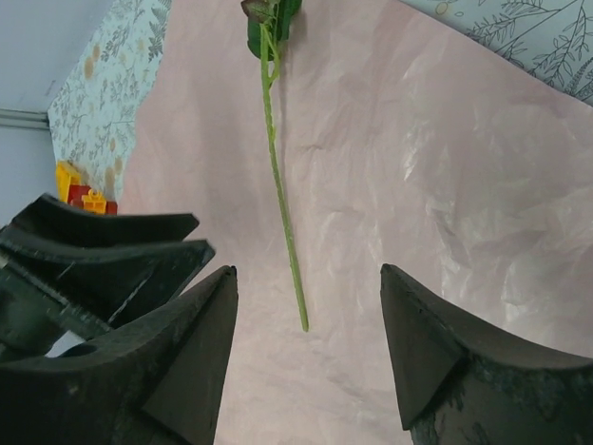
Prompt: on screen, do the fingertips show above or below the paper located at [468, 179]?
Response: Below

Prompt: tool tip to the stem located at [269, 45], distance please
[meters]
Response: 0.273

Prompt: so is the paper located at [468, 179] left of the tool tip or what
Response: No

